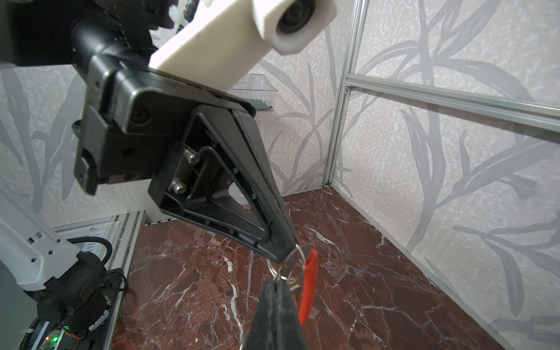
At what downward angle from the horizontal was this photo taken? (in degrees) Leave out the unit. 30
